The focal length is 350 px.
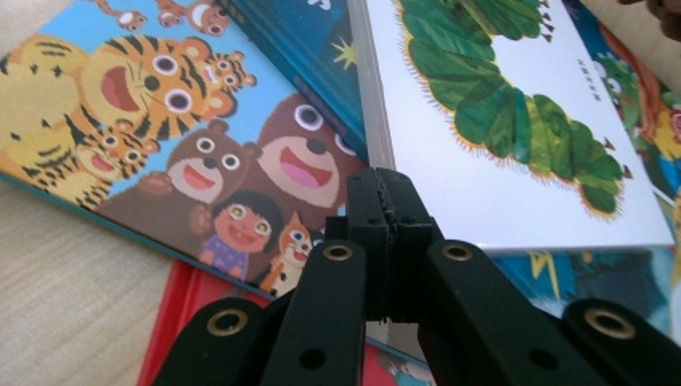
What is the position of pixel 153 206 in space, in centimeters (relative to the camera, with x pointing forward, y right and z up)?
(10.4, -5.6, -0.4)

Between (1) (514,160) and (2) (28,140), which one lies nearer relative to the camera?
(2) (28,140)

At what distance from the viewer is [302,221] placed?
118 millimetres

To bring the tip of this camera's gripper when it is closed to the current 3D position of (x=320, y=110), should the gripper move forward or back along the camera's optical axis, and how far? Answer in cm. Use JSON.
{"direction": "forward", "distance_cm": 2.4}

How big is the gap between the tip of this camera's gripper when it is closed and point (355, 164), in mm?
26

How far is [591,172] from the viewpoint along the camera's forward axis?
0.467 feet

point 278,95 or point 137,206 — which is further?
point 278,95

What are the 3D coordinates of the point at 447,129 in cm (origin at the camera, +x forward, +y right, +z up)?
(12.3, 3.8, 2.2)

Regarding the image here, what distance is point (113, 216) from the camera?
99 millimetres

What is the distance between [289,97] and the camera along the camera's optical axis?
135 millimetres

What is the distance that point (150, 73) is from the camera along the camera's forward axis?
119 mm

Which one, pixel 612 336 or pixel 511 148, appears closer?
pixel 612 336

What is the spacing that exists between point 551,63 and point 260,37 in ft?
0.439

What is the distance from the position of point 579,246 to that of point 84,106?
174 millimetres

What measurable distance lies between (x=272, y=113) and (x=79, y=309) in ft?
0.291

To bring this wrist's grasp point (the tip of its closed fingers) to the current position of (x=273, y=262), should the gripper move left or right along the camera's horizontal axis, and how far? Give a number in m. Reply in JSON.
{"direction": "left", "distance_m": 0.031}

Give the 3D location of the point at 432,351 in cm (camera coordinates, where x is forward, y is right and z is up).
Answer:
(7.4, 2.0, -3.4)

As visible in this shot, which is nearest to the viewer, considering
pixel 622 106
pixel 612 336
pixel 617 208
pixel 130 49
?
pixel 612 336

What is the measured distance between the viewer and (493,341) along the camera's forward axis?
50mm

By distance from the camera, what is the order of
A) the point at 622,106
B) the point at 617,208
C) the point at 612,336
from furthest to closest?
the point at 622,106 → the point at 617,208 → the point at 612,336

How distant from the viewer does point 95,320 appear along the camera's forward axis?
10.7cm

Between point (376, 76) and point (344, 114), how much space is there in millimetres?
18

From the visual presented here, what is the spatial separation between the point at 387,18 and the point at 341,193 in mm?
71

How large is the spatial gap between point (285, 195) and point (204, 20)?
0.078 m

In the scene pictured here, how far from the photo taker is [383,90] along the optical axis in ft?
0.393

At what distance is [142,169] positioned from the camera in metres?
0.107

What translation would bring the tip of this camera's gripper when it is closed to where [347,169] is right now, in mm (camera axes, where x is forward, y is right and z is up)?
(21, -7, 11)
